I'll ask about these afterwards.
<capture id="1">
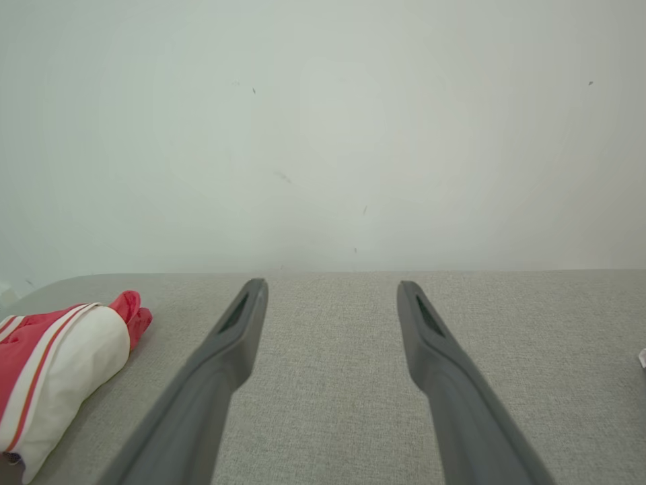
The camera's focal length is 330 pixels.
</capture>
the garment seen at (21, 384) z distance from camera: 23.7 cm
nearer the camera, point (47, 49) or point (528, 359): Point (528, 359)
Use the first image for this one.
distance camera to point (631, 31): 46.2 cm
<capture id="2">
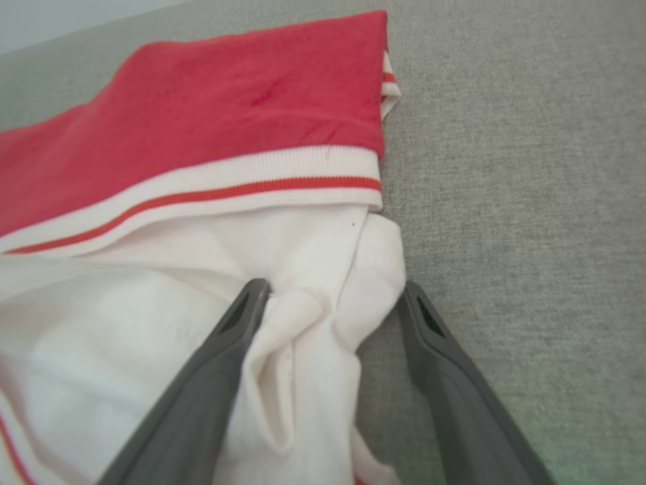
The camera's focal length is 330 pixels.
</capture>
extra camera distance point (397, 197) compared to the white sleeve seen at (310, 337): 2.6 cm
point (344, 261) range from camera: 9.4 cm
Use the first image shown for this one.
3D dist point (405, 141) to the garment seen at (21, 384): 59.1 cm
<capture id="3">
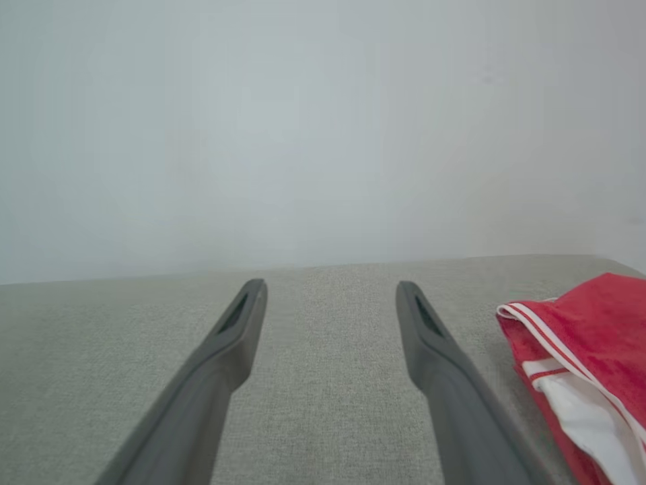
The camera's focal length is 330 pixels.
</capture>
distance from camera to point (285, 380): 23.6 cm
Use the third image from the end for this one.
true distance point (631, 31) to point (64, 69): 100.1 cm
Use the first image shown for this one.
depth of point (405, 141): 60.1 cm
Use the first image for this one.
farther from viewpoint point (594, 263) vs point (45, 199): Point (45, 199)
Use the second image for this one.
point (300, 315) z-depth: 8.6 cm
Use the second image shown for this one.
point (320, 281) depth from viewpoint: 9.3 cm
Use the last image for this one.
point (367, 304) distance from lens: 31.9 cm
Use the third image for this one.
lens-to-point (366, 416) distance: 20.4 cm
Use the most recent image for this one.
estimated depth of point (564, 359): 17.6 cm
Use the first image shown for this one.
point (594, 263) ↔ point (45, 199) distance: 126.5 cm
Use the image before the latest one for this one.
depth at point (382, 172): 11.6 cm
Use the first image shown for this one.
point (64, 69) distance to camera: 69.9 cm
